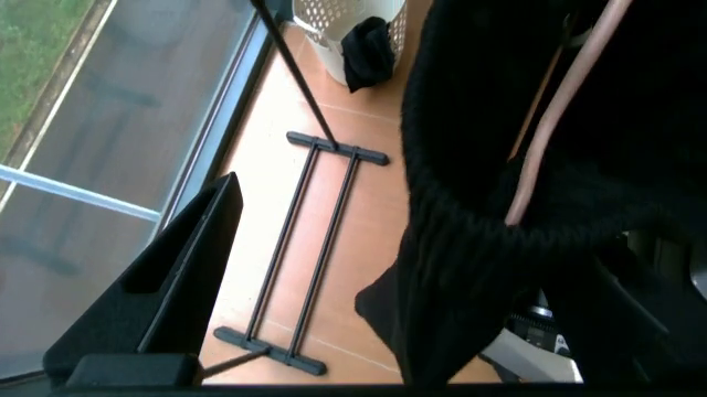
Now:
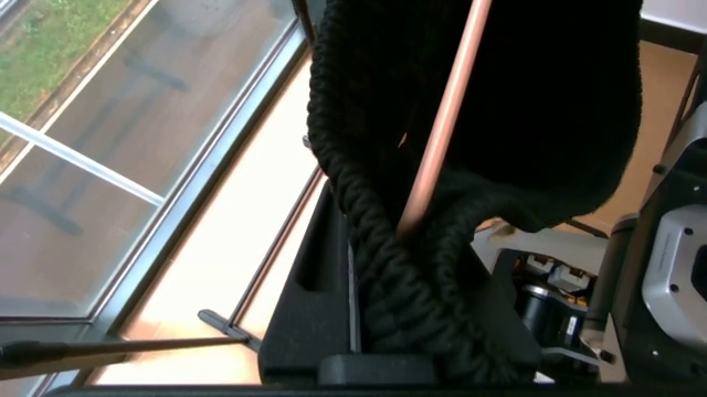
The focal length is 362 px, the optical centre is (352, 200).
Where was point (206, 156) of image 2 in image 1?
[195, 163]
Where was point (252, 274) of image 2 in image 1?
[264, 276]
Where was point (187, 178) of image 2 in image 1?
[181, 189]
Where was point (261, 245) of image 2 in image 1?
[268, 246]
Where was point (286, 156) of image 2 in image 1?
[278, 150]
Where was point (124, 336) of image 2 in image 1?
hidden
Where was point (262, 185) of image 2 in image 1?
[258, 185]
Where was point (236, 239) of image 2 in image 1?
[242, 244]
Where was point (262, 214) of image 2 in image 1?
[263, 214]
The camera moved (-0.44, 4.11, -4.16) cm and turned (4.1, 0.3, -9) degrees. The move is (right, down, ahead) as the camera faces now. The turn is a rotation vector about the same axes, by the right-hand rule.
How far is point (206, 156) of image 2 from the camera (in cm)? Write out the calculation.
In image 1: (195, 163)
Lens distortion: small
Corrected for the turn = (195, 163) rotated by (-4.1, -0.3, 9) degrees = (200, 165)
Disparity in y = 165 - 156 = 9 px, too small to triangulate
Depth by eye ~ 138.9 cm
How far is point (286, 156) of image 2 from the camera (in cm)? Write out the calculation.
In image 1: (278, 150)
Lens distortion: small
Corrected for the turn = (278, 150) rotated by (-4.1, -0.3, 9) degrees = (283, 165)
Disparity in y = 165 - 156 = 9 px, too small to triangulate
Depth by eye ~ 140.7 cm
